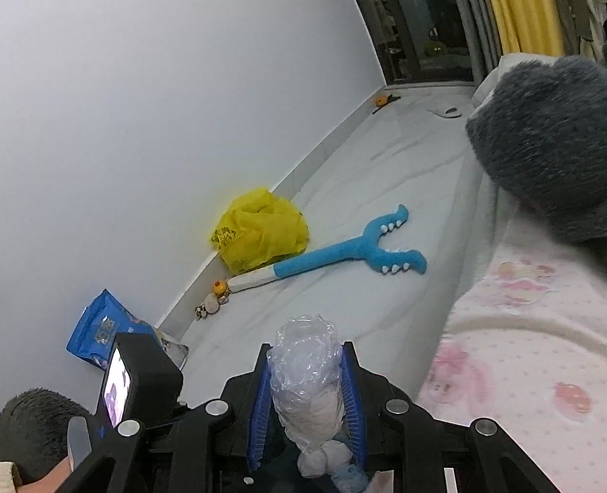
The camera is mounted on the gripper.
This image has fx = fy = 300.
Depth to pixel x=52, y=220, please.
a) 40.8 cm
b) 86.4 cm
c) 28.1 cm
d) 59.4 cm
d)
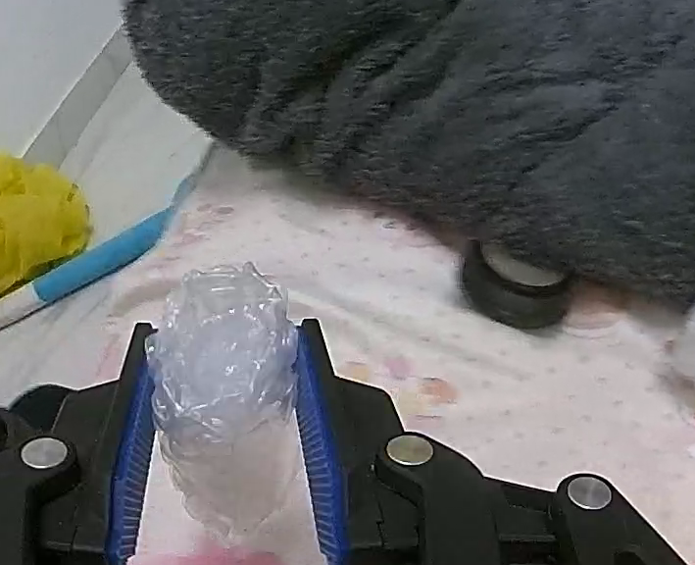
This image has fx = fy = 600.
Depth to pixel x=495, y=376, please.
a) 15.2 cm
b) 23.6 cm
b)
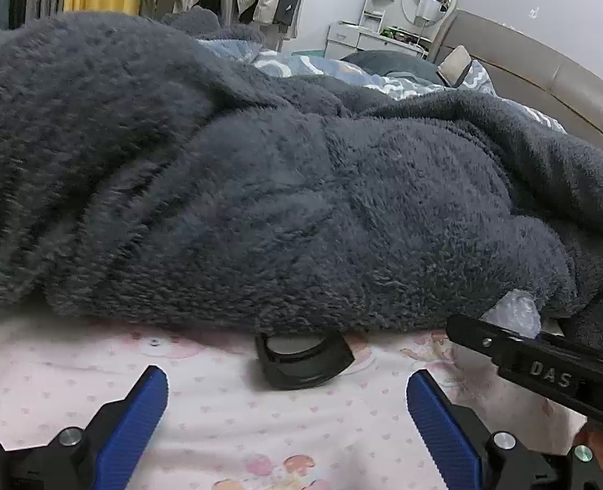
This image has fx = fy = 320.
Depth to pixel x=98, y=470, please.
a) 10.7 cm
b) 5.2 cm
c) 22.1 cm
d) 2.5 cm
b)
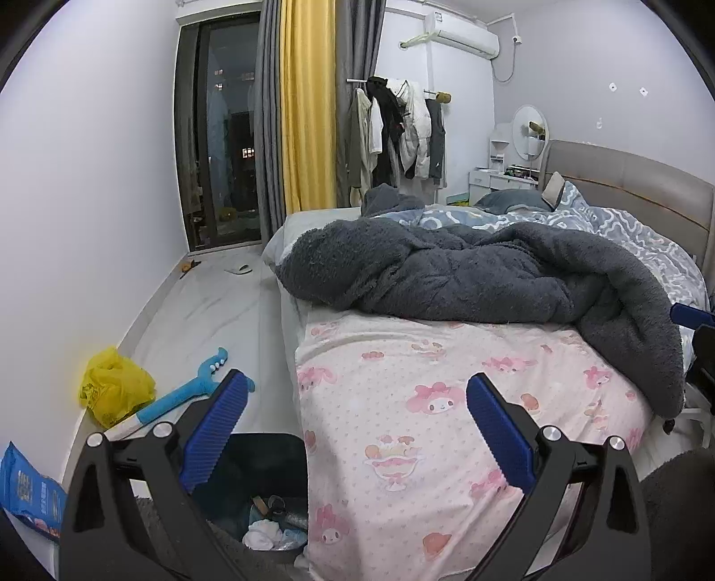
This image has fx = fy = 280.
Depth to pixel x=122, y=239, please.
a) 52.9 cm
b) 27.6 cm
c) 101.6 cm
c)
